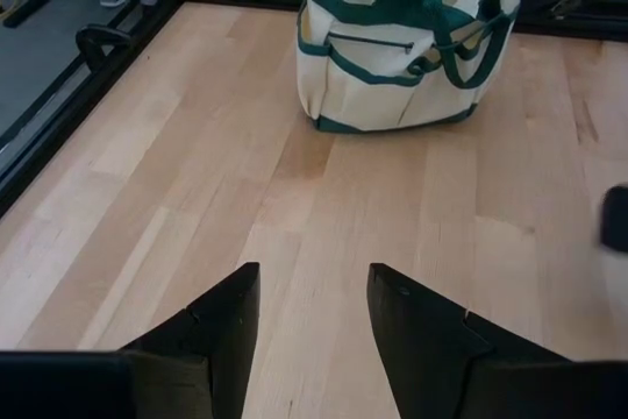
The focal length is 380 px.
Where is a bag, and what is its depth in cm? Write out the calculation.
Location: (391, 58)
Edges: (297, 66), (499, 66)
Span in the image = 499 - 297 = 202 px
True span: about 17.8 cm
Depth = focal length * true span / span in the image = 380 * 17.8 / 202 = 33.5 cm
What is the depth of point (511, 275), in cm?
29.6
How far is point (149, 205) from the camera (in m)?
0.359
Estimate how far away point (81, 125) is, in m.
0.431
